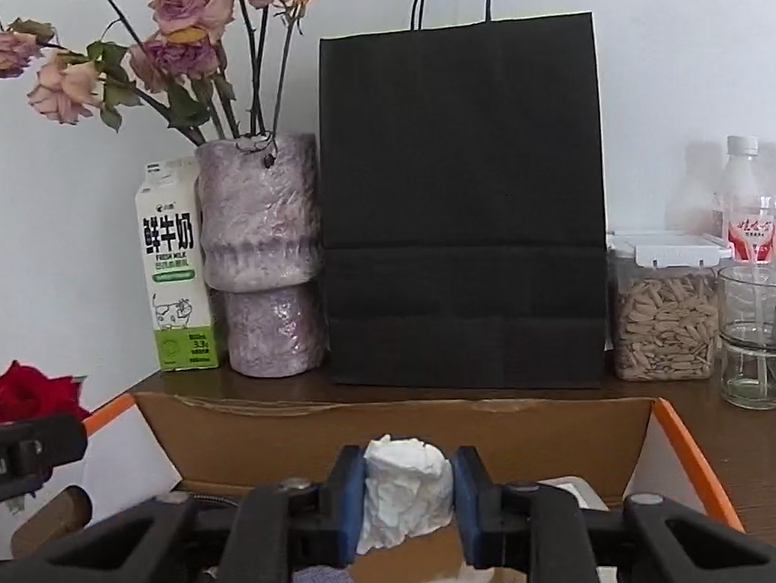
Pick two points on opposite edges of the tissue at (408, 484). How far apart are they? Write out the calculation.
True size ≈ 2.4 cm
Opposite edges: (404, 540), (412, 438)
Size in pixels = sqrt((412 - 404)^2 + (540 - 438)^2) = 102 px
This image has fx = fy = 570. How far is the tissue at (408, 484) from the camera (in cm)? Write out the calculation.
Distance from the camera = focal length * true size / size in pixels = 570 * 2.4 / 102 = 13.4 cm
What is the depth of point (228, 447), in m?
0.341
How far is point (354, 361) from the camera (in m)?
0.531
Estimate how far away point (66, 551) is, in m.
0.069
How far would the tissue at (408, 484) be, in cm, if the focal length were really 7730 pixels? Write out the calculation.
Distance from the camera = focal length * true size / size in pixels = 7730 * 2.4 / 102 = 181.9 cm
